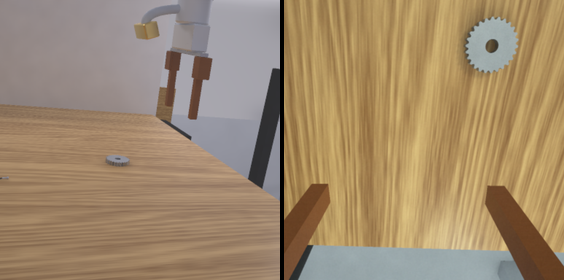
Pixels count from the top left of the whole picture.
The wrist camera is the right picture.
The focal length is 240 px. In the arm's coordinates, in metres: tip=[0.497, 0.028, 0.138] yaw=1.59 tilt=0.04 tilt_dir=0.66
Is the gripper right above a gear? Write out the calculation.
Gear: pixel (500, 39)
Where the gripper would land: (404, 125)
Gap right in the image ~ 0.085 m
Gap up in the image ~ 0.083 m
Image right, in the arm's axes = (cos(yaw), sin(yaw)) = (cos(1.59), sin(1.59)) = (-0.019, 1.000)
Image up, in the arm's axes = (-sin(yaw), cos(yaw)) = (-1.000, -0.019)
Move = gap right * image right + gap up * image up = 0.085 * (-0.019, 1.000) + 0.083 * (-1.000, -0.019) = (-0.085, 0.083) m
Target = tip + move = (0.497, 0.028) + (-0.085, 0.083) = (0.412, 0.111) m
Length of the move = sqrt((-0.085)**2 + 0.083**2) = 0.119 m
Lined up (within 0.02 m)? 0.119 >= 0.02, so no
